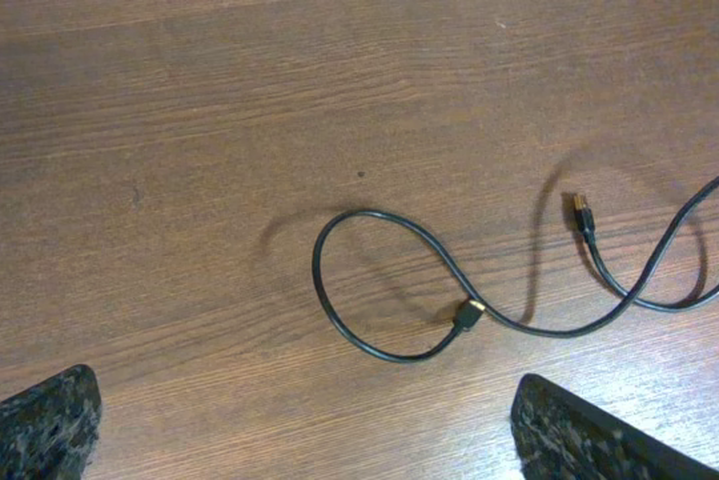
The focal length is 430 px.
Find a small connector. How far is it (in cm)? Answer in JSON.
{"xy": [585, 220], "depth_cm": 35.3}
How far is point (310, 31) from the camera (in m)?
0.363
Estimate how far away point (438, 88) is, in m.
0.366
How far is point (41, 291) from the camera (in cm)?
31.0
